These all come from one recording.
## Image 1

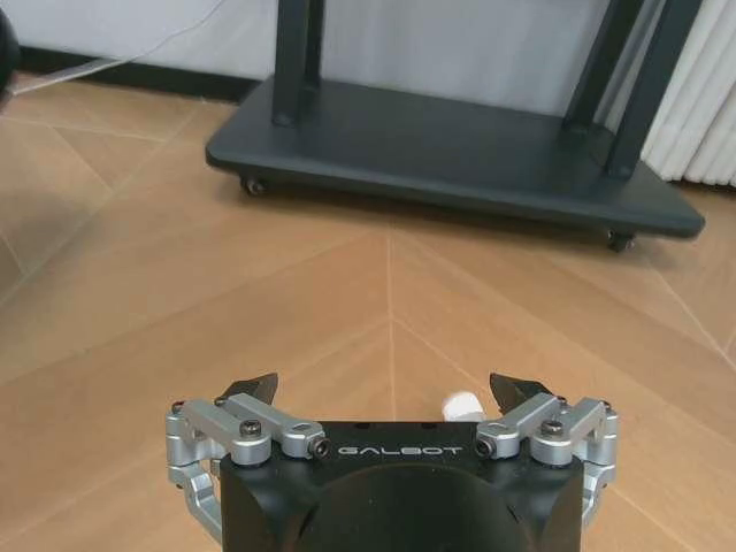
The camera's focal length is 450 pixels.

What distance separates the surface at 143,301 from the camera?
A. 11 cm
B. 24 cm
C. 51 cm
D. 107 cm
C

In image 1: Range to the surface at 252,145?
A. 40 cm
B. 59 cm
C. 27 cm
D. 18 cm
B

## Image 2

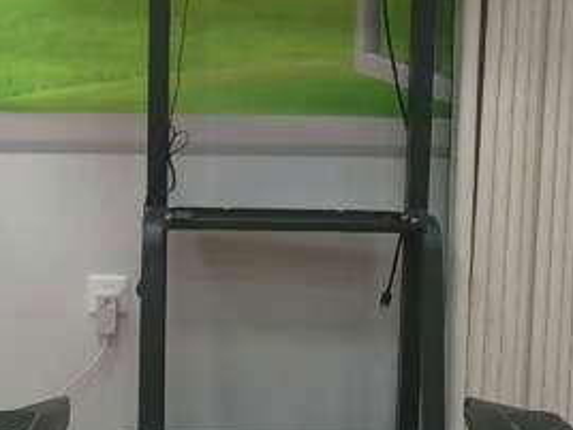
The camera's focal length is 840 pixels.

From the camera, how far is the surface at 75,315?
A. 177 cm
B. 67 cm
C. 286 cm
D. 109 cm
A

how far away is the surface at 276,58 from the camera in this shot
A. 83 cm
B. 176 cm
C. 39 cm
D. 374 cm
B

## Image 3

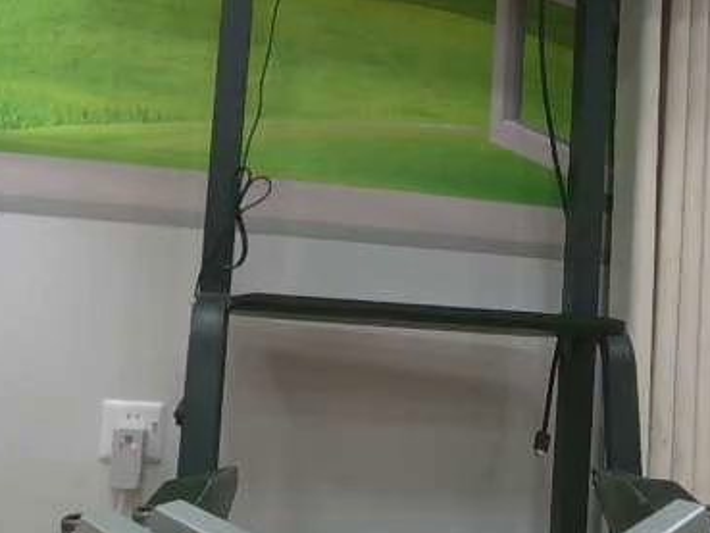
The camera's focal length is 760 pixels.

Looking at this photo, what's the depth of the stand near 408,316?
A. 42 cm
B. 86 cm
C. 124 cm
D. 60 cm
B

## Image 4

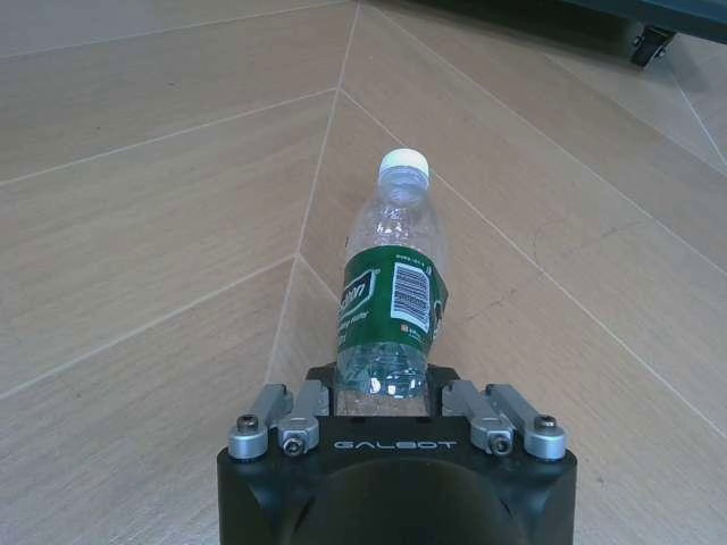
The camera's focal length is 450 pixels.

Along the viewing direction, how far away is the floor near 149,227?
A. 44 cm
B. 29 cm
B

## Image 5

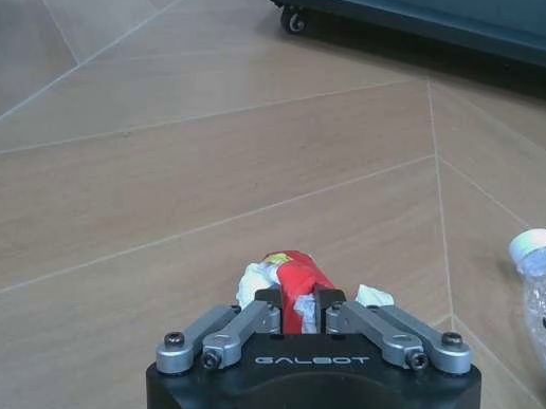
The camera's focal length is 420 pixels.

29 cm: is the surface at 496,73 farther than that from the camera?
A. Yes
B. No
A

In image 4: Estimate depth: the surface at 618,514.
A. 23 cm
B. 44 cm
A

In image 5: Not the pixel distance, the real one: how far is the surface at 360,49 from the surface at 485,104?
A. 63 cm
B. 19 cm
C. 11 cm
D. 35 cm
B

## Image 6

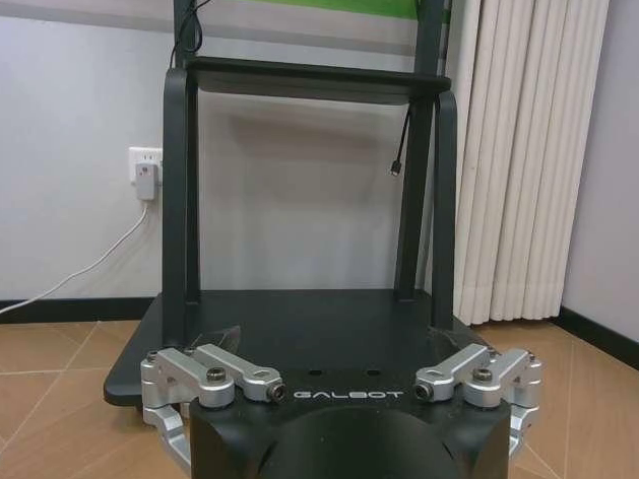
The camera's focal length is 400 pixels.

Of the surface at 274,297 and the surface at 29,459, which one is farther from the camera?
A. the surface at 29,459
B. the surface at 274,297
B

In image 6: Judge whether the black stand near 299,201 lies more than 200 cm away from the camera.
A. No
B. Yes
A

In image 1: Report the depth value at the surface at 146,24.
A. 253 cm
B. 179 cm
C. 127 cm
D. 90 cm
D

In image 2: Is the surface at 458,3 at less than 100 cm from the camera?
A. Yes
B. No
B

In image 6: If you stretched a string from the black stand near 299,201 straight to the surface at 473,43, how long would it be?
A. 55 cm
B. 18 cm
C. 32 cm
A

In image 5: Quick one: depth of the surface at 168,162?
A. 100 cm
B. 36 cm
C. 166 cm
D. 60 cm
B

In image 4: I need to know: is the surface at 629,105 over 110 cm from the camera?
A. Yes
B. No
B

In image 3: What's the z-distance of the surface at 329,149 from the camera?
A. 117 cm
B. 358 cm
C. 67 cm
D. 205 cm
A

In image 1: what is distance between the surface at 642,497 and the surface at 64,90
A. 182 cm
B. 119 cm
B

